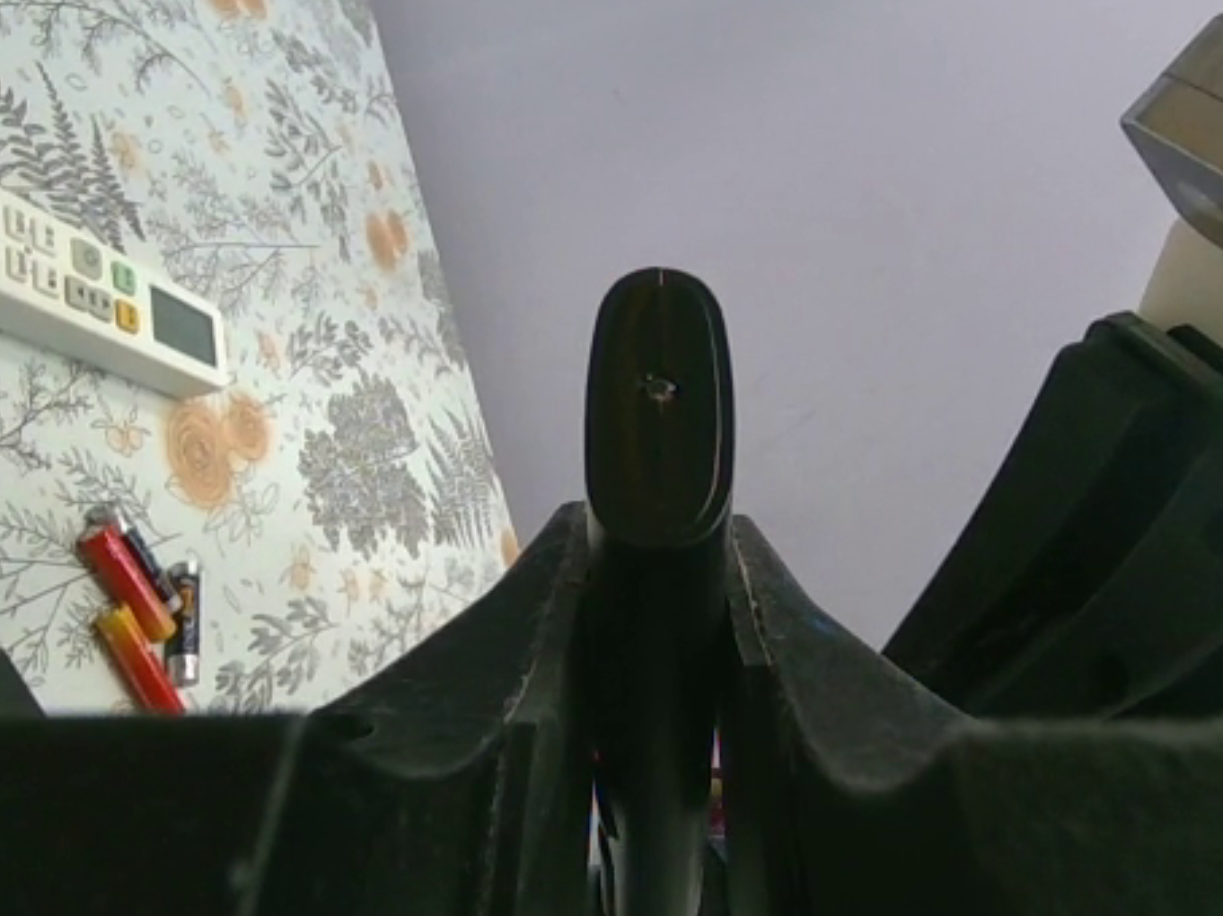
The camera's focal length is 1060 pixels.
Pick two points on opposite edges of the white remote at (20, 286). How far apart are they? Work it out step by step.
True size ~ 3.7 cm
Opposite edges: (2, 330), (51, 216)
Size in the image = sqrt((51 - 2)**2 + (330 - 216)**2) = 124 px
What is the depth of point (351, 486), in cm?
52.9
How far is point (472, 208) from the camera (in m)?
0.817
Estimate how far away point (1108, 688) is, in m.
0.181
